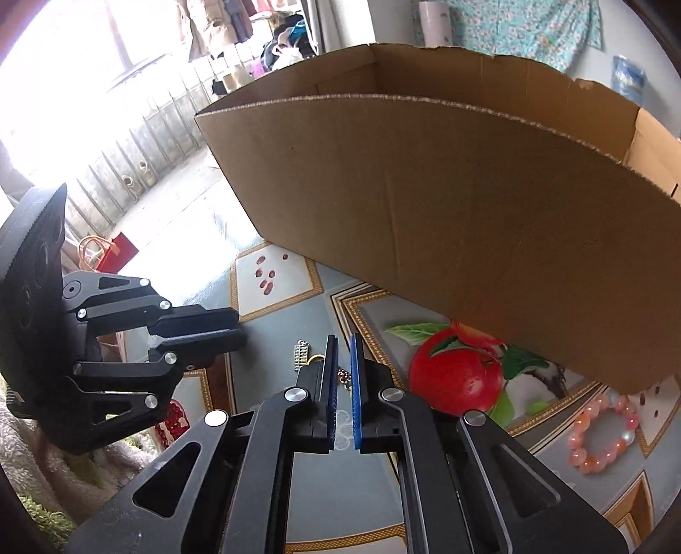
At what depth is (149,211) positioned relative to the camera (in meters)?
1.422

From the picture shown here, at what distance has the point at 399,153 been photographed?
69 mm

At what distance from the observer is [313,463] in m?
0.106

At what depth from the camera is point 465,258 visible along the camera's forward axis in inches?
3.55

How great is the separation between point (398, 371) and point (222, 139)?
6.04 inches

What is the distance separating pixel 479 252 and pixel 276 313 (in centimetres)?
12.5

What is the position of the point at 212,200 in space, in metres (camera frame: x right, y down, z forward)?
(-0.158, -0.092, 0.264)

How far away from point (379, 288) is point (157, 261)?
0.776 ft

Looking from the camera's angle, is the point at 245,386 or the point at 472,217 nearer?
the point at 472,217

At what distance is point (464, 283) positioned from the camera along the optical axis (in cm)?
10.3

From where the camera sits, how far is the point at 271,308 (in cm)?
16.5

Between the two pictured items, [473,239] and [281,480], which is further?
[473,239]

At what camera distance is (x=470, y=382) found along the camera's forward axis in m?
0.115

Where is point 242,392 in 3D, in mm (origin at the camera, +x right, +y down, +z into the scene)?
(-62, 65, 134)

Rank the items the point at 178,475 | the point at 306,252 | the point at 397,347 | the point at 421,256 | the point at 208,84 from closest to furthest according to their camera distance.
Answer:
the point at 178,475 < the point at 421,256 < the point at 397,347 < the point at 306,252 < the point at 208,84

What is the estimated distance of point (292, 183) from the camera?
0.375 feet

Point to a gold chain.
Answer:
(343, 378)

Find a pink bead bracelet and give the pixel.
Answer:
(600, 431)

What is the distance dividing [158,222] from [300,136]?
66.14 inches
